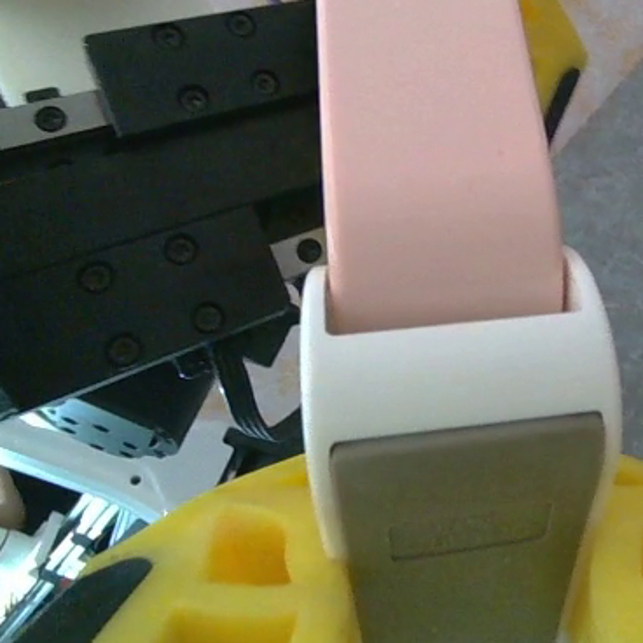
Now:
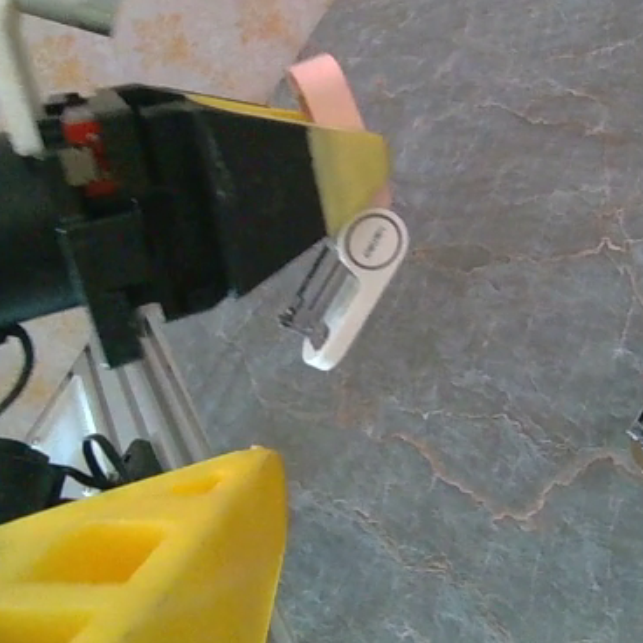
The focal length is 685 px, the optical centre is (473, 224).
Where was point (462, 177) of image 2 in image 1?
out of view
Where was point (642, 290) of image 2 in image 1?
out of view
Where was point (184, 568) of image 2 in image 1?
on the gripper
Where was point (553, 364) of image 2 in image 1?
out of view
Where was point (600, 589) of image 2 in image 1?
out of view
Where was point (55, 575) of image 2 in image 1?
on the gripper
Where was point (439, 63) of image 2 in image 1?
out of view
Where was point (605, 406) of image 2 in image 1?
out of view
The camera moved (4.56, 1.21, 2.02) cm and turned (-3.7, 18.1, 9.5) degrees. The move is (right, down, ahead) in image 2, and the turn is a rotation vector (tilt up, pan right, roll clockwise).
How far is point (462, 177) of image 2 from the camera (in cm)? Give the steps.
In image 1: out of view, so can't triangulate
Depth by eye ≈ 40.2 cm
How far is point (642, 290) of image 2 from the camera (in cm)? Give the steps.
In image 1: out of view, so can't triangulate
Depth by eye ≈ 28.8 cm
